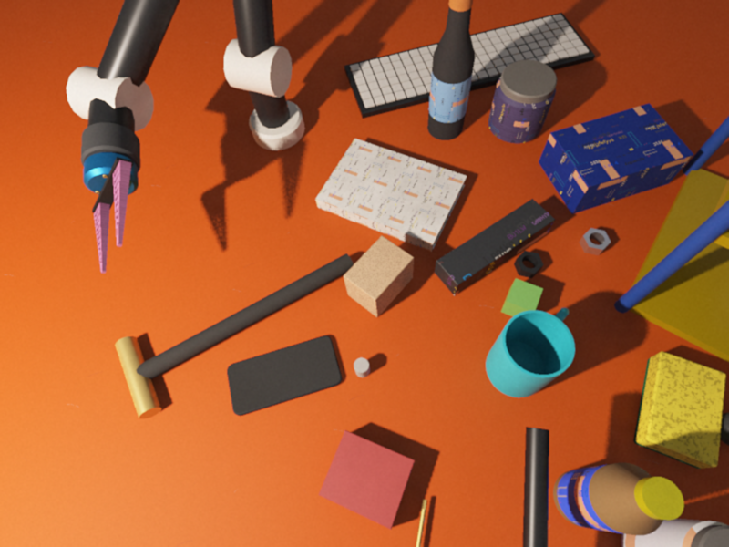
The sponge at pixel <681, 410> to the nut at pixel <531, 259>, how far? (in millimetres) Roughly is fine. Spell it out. Two hundred forty-eight millimetres
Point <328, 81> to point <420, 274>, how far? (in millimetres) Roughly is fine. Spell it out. Four hundred thirty-four millimetres
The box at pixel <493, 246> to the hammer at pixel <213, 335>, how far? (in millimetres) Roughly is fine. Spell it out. Three hundred ninety-seven millimetres
